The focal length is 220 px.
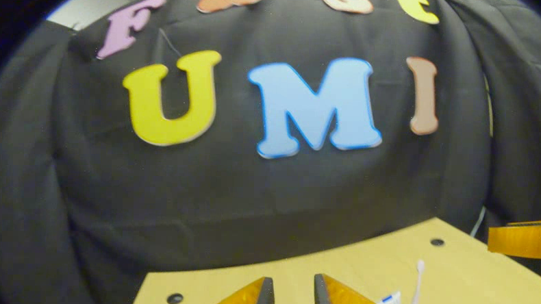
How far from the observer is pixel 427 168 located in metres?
0.636

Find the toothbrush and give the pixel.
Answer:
(416, 296)

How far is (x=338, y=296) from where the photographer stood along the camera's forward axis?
0.089 metres

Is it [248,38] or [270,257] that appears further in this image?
[270,257]

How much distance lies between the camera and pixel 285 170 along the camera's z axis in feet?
1.995

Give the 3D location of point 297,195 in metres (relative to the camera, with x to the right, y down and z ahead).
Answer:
(0.079, 0.145, 0.622)

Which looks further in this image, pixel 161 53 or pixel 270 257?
pixel 270 257

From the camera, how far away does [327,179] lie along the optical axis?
0.622 metres

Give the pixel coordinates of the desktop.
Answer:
[493, 292]

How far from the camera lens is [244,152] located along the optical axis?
59.2cm

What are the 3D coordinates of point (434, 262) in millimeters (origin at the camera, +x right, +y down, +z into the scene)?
(466, 337, 405)

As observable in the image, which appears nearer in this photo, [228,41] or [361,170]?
[228,41]

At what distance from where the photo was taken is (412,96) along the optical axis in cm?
59.2

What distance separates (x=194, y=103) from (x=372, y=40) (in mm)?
584

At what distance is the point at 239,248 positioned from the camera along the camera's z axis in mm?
633

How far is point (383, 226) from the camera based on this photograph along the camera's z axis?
2.168 feet

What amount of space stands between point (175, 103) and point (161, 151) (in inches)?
6.33

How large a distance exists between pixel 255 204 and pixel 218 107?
331 mm

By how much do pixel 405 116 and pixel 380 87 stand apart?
0.452 ft
